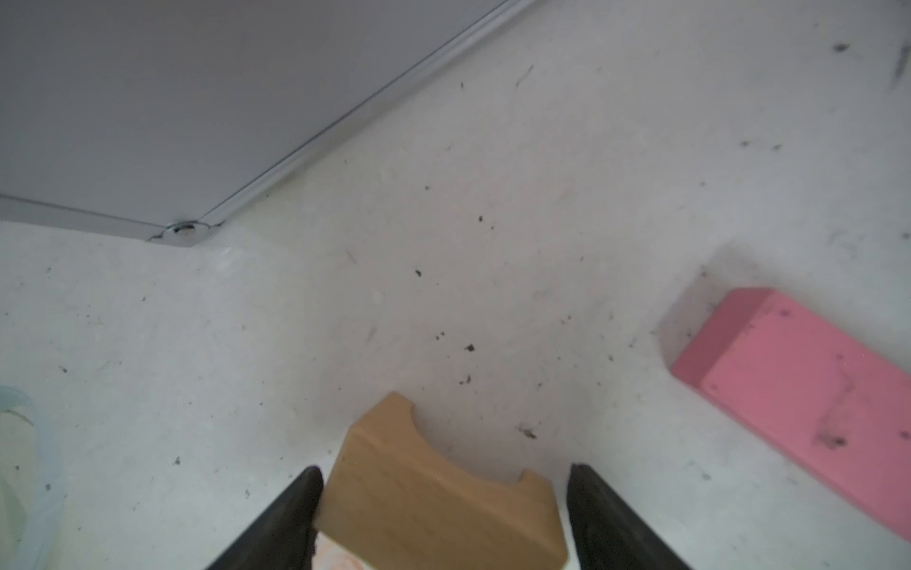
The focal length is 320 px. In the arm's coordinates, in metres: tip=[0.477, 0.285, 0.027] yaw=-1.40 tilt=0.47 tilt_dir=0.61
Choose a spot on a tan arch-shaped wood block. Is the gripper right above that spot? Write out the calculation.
Tan arch-shaped wood block: at (413, 513)
Where the gripper would land: (442, 485)
Offset right in the picture ≈ -0.004 m
Offset up in the picture ≈ 0.003 m
Picture right, in the arm's axes = (cos(yaw), sin(yaw)) = (cos(-1.40), sin(-1.40)) = (0.170, -0.985)
Picture up, in the arm's axes = (-sin(yaw), cos(yaw)) = (0.985, 0.170)
Move = offset right × picture right + offset up × picture up = -0.004 × (0.170, -0.985) + 0.003 × (0.985, 0.170) = (0.002, 0.004) m
Target = tip + move = (0.477, 0.285) + (0.002, 0.004) = (0.479, 0.289) m
Length of the move = √(0.002² + 0.004²) = 0.004 m
Lined up (within 0.02 m)? 0.004 < 0.02, so yes
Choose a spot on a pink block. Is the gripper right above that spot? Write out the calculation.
Pink block: at (785, 373)
Where the gripper would land: (442, 485)
Offset right in the picture ≈ 0.085 m
Offset up in the picture ≈ 0.035 m
Picture right, in the arm's axes = (cos(yaw), sin(yaw)) = (cos(-1.40), sin(-1.40)) = (0.170, -0.985)
Picture up, in the arm's axes = (-sin(yaw), cos(yaw)) = (0.985, 0.170)
Move = offset right × picture right + offset up × picture up = 0.085 × (0.170, -0.985) + 0.035 × (0.985, 0.170) = (0.049, -0.078) m
Target = tip + move = (0.477, 0.285) + (0.049, -0.078) = (0.526, 0.207) m
Length of the move = √(0.049² + (-0.078)²) = 0.092 m
Lined up (within 0.02 m)? 0.092 ≥ 0.02, so no
